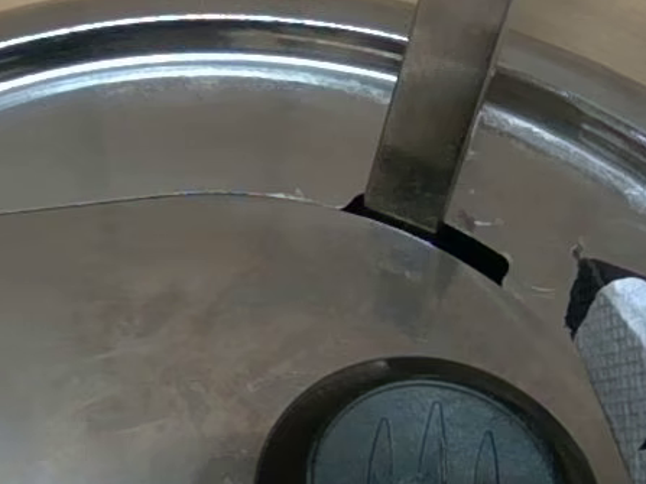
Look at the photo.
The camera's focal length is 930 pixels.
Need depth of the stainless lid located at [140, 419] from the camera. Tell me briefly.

15.0 centimeters.

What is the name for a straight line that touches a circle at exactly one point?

Such a line is called a tangent.

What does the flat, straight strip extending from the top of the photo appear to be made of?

The strip appears to be made of metal.

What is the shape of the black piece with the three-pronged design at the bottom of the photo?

The black piece appears to be round.

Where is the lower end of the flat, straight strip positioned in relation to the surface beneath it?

At the dark slot

